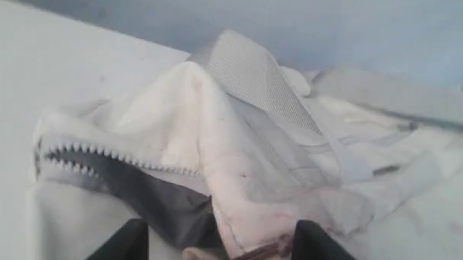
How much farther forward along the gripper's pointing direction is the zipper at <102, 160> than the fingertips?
About 6 centimetres.
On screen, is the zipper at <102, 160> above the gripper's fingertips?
Yes.
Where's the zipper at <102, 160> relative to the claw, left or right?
Left.
